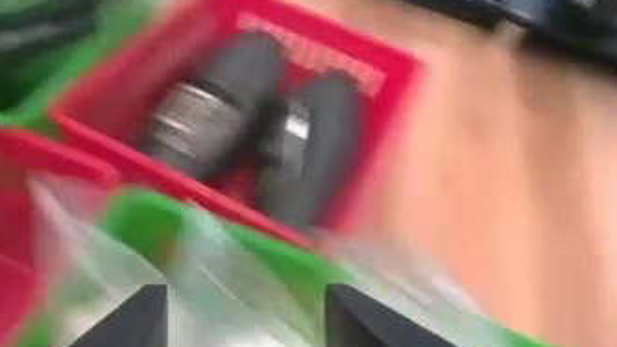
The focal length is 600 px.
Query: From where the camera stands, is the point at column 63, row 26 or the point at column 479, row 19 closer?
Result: point at column 63, row 26
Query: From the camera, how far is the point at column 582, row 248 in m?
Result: 0.334
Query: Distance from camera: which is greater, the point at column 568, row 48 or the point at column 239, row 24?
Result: point at column 568, row 48
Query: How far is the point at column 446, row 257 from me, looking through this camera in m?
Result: 0.296
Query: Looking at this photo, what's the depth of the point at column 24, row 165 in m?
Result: 0.188
